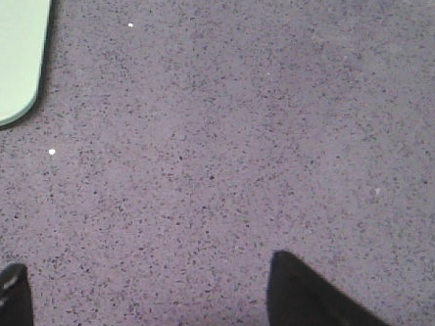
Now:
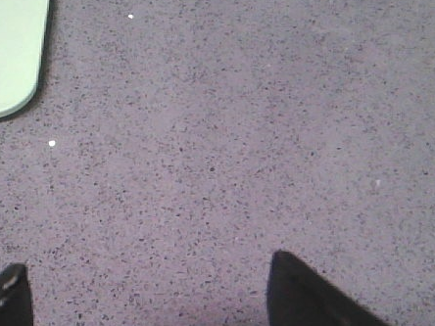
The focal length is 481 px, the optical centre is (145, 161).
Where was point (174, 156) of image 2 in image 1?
[174, 164]
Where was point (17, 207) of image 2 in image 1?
[16, 215]
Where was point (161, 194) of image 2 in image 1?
[160, 202]
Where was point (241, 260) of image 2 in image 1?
[241, 269]
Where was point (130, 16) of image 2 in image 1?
[130, 24]
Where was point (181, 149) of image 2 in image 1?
[181, 157]
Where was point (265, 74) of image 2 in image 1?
[264, 83]
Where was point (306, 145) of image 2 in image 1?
[305, 153]
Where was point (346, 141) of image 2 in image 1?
[345, 149]
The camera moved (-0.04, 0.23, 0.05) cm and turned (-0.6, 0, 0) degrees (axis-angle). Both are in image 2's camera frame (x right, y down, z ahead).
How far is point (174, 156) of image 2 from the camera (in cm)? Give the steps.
Match in image 1: (174, 164)
Lens distortion: small
Corrected for the turn = (174, 164) rotated by (0.6, 0, 0) degrees = (174, 159)
Disparity in y = 159 - 156 = 3 px, too small to triangulate
Depth ~ 34.6 cm
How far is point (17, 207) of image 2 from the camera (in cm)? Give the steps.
Match in image 1: (16, 215)
Lens distortion: small
Corrected for the turn = (16, 215) rotated by (0.6, 0, 0) degrees = (16, 210)
Disparity in y = 210 - 207 = 3 px, too small to triangulate
Depth ~ 32.5 cm
